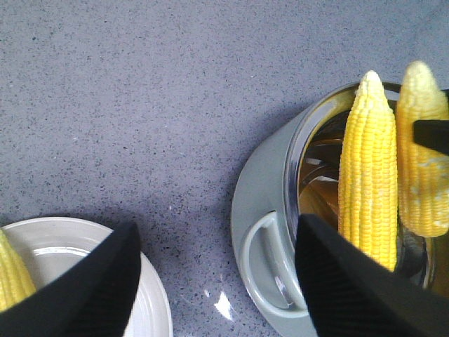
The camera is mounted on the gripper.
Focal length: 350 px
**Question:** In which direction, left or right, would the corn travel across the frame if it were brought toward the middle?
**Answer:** Left

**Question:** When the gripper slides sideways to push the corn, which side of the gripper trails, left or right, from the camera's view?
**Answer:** Left

